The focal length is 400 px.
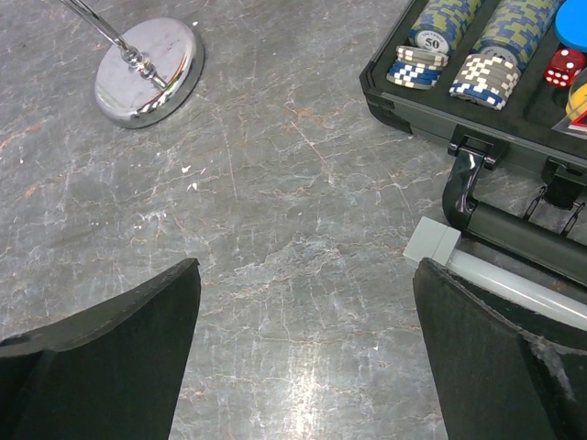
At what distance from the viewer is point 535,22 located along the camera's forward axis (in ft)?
0.852

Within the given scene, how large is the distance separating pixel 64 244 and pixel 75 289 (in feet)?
0.195

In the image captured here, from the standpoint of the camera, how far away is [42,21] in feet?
2.068

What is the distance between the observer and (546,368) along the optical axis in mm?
64

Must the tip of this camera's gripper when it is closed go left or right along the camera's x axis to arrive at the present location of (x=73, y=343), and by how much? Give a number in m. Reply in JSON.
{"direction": "left", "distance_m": 0.046}

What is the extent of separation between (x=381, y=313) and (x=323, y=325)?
46 mm

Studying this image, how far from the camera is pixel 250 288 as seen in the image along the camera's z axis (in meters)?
0.344

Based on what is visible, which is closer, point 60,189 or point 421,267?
point 421,267

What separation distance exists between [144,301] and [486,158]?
240 mm

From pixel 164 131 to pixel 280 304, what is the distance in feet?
0.806

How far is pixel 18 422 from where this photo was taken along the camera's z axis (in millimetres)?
62

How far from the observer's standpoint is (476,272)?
25.8 cm

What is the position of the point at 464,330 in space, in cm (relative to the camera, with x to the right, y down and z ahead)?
(4.4, 2.8, 10.0)

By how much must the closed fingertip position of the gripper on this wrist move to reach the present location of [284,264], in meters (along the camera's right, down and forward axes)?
(-0.012, 0.021, 0.190)

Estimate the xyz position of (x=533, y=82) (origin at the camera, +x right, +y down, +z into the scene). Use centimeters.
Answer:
(16.1, -9.2, 25.7)

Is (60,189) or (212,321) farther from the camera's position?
(60,189)

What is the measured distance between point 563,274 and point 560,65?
137 millimetres

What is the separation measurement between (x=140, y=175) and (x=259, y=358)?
0.797 ft

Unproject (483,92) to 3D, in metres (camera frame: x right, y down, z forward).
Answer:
(0.126, -0.084, 0.255)

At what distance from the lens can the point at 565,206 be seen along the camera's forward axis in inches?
9.45

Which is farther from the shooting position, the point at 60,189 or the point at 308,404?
the point at 60,189

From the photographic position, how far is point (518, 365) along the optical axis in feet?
0.240

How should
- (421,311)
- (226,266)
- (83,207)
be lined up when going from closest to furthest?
(421,311), (226,266), (83,207)

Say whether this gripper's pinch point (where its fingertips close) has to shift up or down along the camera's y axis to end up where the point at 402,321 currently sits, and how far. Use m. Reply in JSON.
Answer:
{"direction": "down", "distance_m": 0.058}

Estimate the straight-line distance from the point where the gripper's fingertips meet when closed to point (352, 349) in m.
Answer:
0.172

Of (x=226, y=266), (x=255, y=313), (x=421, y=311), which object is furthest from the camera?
(x=226, y=266)

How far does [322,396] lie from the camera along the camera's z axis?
29.3cm
